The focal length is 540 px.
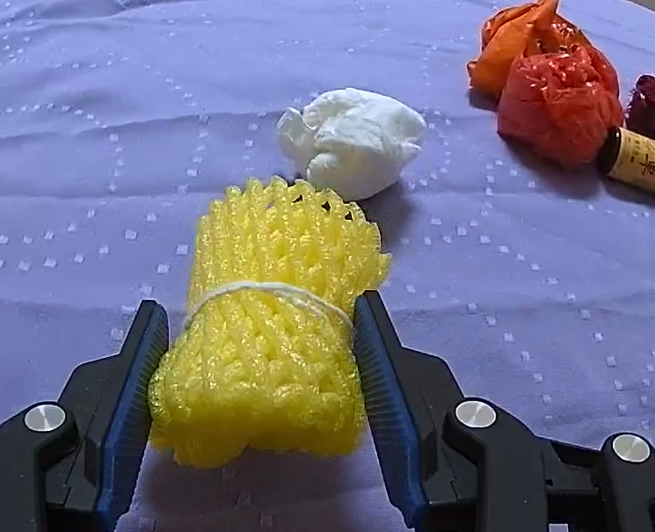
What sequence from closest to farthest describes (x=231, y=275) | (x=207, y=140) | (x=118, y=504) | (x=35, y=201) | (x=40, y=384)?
1. (x=118, y=504)
2. (x=231, y=275)
3. (x=40, y=384)
4. (x=35, y=201)
5. (x=207, y=140)

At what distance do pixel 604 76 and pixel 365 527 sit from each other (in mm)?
224

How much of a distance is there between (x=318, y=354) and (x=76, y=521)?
0.05 m

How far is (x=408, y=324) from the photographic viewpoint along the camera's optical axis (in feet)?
0.56

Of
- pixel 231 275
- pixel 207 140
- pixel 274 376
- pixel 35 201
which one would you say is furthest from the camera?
pixel 207 140

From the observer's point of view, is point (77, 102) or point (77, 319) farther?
point (77, 102)

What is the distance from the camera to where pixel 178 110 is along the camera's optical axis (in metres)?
0.22

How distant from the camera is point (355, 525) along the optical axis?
0.13 metres

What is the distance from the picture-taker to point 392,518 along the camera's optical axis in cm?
13.2

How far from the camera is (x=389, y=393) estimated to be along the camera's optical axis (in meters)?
0.09

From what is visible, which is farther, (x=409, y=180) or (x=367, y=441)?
(x=409, y=180)

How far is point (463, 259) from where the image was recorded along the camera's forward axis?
0.19 meters

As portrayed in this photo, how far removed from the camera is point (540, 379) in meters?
0.16

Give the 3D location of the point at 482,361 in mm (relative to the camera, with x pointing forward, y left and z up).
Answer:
(164, -49, -31)

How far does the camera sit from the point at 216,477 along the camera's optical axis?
13.3cm

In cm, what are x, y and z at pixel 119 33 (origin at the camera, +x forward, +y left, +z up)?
(25.5, 11.1, 12.3)

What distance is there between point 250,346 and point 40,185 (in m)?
0.13

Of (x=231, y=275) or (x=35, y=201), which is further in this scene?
(x=35, y=201)

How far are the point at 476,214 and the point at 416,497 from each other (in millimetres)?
148

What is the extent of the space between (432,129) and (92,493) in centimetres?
20.6

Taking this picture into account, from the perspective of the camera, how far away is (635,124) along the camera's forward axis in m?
0.25

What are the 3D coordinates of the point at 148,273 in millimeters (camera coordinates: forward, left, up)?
(167, 57, -3)

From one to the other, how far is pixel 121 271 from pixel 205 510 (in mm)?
82
